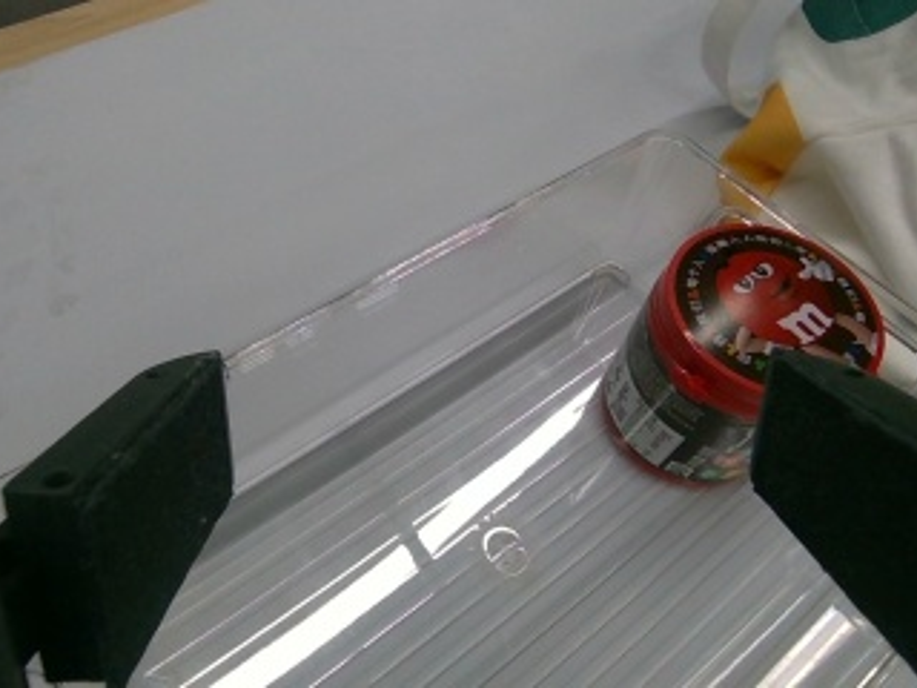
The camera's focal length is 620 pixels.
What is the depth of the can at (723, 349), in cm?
19.9
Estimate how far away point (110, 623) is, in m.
0.07
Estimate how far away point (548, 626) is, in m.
0.21
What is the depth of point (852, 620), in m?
0.21
